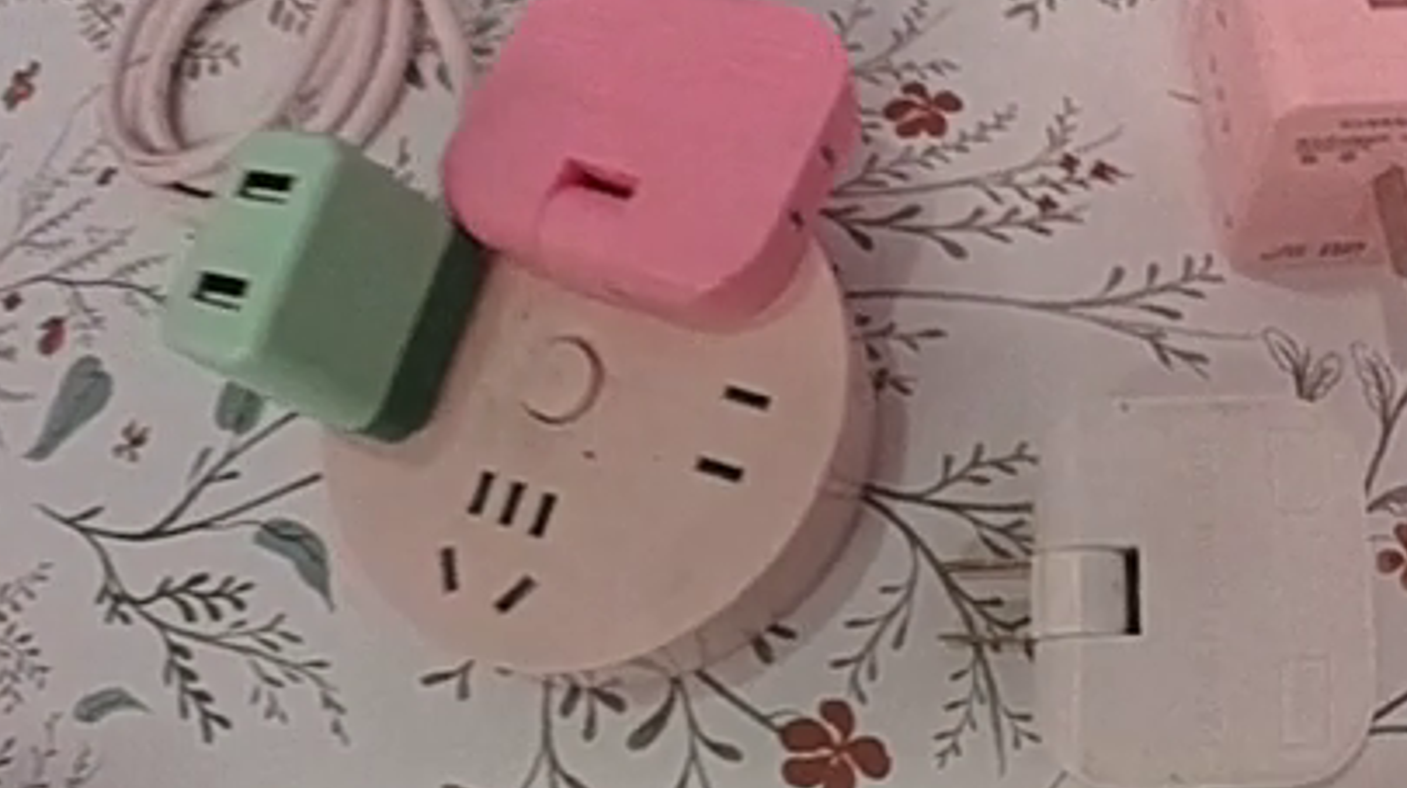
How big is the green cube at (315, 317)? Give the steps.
Actual span ≈ 4.0 cm
Edge pixels: (275, 398), (389, 171)
Span in pixels = √((389 - 275)² + (398 - 171)²) = 254 px
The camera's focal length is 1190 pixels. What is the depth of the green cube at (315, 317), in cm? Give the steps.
Distance from the camera = focal length × actual span / span in pixels = 1190 × 4.0 / 254 = 18.7 cm
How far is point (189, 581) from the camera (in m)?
0.251
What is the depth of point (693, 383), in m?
0.195
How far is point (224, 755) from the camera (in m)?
0.239
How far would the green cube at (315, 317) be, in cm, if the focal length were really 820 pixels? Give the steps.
Distance from the camera = focal length × actual span / span in pixels = 820 × 4.0 / 254 = 12.9 cm
